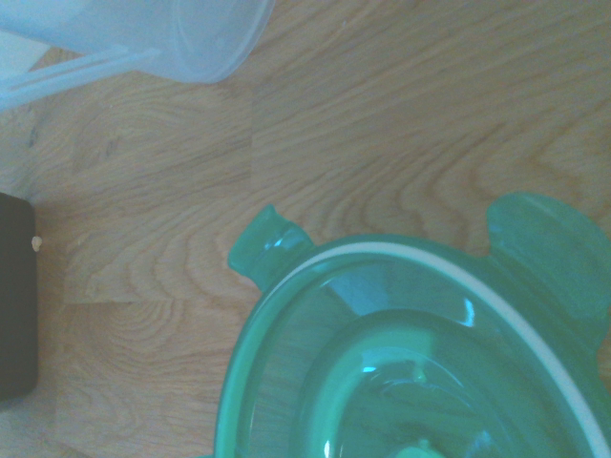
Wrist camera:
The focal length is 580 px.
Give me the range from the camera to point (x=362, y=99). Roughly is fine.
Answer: 211 millimetres
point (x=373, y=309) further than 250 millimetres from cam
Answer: nope
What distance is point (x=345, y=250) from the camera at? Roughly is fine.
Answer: 179 millimetres
